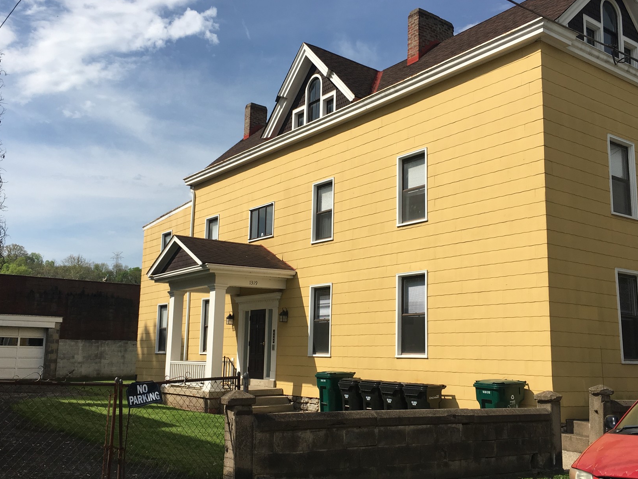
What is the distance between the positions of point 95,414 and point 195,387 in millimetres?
2876

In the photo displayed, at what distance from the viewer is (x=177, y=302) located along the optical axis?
20.6 metres

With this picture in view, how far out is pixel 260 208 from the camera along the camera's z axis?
20.9m

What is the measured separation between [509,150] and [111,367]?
3435 centimetres

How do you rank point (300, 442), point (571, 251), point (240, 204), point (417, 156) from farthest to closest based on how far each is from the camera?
1. point (240, 204)
2. point (417, 156)
3. point (571, 251)
4. point (300, 442)

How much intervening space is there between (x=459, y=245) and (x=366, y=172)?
3830 millimetres

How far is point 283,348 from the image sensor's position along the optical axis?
18.7 metres

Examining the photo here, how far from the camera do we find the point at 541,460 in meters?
10.3

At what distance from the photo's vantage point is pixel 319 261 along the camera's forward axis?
59.0 feet

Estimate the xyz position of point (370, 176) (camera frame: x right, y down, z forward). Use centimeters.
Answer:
(135, -165, 1673)

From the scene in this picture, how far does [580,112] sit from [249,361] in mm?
12100

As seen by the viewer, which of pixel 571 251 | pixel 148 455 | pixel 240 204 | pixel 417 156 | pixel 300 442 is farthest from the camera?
pixel 240 204

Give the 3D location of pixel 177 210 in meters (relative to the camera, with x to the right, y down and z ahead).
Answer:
(-5.76, -1.18, 26.10)

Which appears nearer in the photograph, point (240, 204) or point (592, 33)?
point (592, 33)

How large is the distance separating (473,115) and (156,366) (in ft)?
56.2

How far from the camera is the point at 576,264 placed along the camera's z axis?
12.9 m

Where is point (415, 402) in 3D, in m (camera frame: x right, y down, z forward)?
(2.07, 3.48, 13.61)

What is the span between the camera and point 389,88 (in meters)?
16.2

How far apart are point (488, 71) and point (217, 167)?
1165 cm

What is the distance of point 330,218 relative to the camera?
18032 millimetres

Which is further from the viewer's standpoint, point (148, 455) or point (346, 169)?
point (346, 169)

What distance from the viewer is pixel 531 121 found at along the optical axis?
12965 mm
